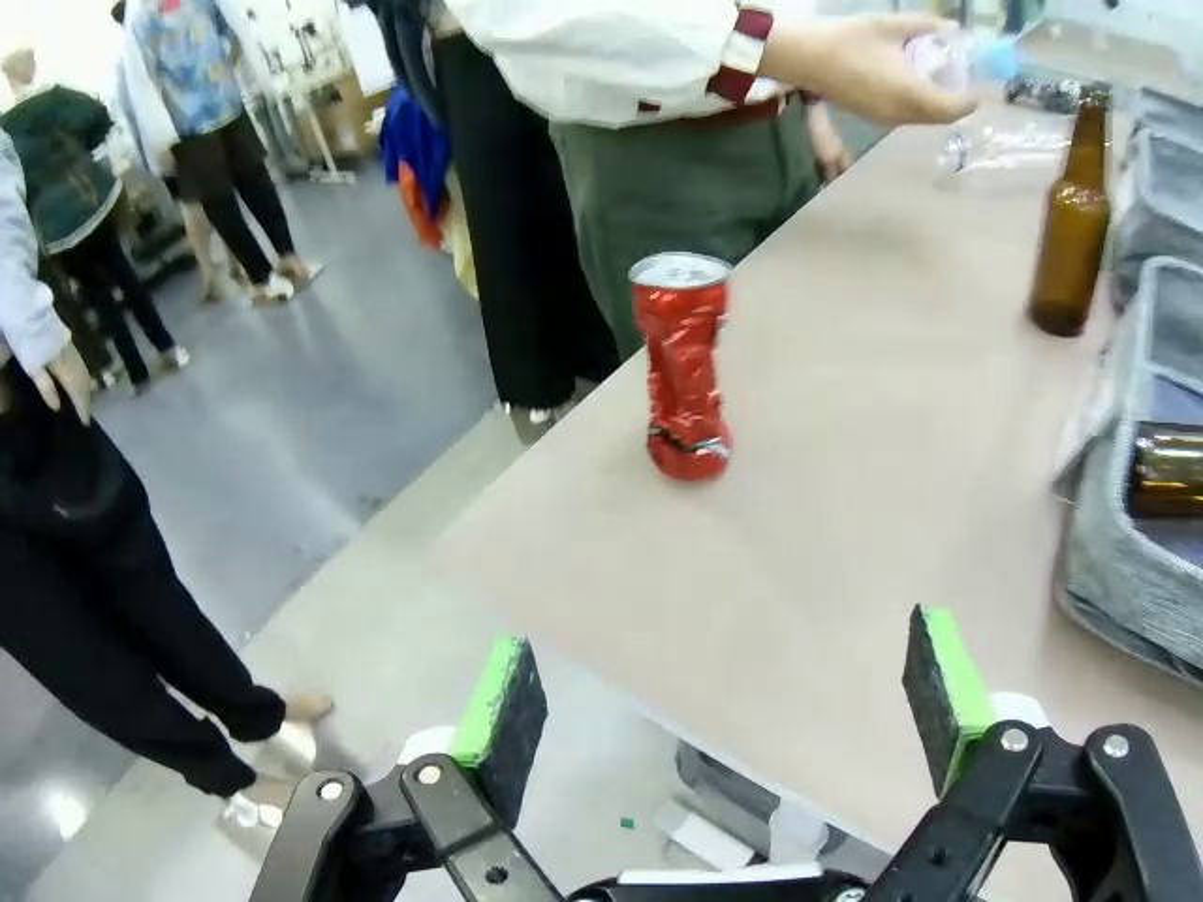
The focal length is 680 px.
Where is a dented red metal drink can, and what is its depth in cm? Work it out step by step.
Position in the image: (681, 365)
Edge pixels: (679, 252), (679, 480)
Size in the image = 480 - 252 = 228 px
True size ~ 13.1 cm
Depth = focal length * true size / size in the image = 680 * 13.1 / 228 = 39.1 cm
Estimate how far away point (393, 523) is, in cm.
168.2
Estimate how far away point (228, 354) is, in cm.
262.2
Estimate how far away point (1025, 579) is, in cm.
31.1
